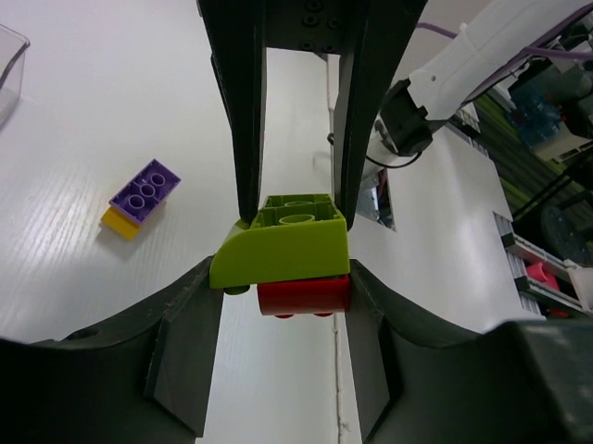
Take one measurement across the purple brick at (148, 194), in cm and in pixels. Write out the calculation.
Physical size ≈ 3.1 cm
Endpoints: (132, 179), (158, 204)
Size in pixels = √((158 - 132)² + (204 - 179)²) = 36 px
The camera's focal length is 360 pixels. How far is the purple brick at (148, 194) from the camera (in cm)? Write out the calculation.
Depth = focal length · physical size / size in pixels = 360 · 3.1 / 36 = 31.0 cm
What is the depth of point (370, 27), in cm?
10.4
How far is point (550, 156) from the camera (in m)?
4.380
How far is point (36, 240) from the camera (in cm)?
28.9
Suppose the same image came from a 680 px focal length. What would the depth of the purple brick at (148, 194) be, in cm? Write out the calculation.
Depth = focal length · physical size / size in pixels = 680 · 3.1 / 36 = 58.6 cm
